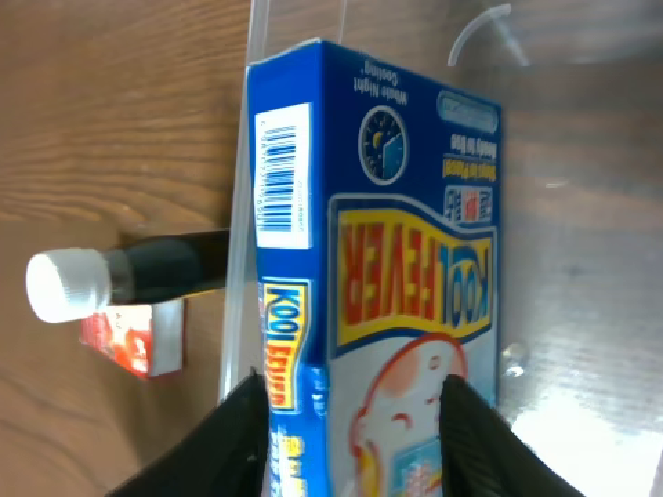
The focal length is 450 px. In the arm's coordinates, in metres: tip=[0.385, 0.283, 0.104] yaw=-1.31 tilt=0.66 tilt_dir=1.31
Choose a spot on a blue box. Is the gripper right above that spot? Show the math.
Blue box: pixel (386, 262)
Going straight down, the gripper lands at: (471, 329)
Gap right in the picture ≈ -0.009 m
Gap up in the picture ≈ 0.027 m
Picture right, in the arm's axes = (cos(yaw), sin(yaw)) = (cos(-1.31), sin(-1.31)) = (0.258, -0.966)
Picture up, in the arm's axes = (-sin(yaw), cos(yaw)) = (0.966, 0.258)
Move = gap right × picture right + gap up × picture up = -0.009 × (0.258, -0.966) + 0.027 × (0.966, 0.258) = (0.024, 0.016) m
Target = tip + move = (0.385, 0.283) + (0.024, 0.016) = (0.409, 0.299) m
Distance to move = √(0.024² + 0.016²) = 0.029 m
Lined up (within 0.02 m)? 0.029 ≥ 0.02, so no
